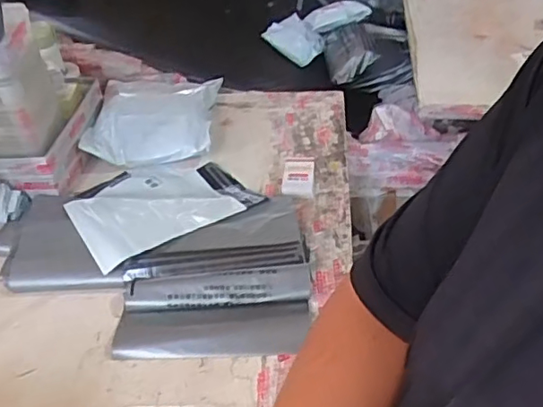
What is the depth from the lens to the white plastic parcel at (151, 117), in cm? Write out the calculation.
Edges: (79, 140), (210, 135)
Real size parallel to the image plane ≈ 27.1 cm
Apparent size = √((210 − 79)² + (140 − 135)²) = 131 px
Focal length ≈ 580 px
Depth = focal length × real size / apparent size = 580 × 27.1 / 131 = 120.0 cm
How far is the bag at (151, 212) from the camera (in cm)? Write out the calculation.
Edges: (82, 241), (229, 173)
Real size parallel to the image plane ≈ 28.1 cm
Apparent size = √((229 − 82)² + (241 − 173)²) = 162 px
Depth = focal length × real size / apparent size = 580 × 28.1 / 162 = 100.6 cm
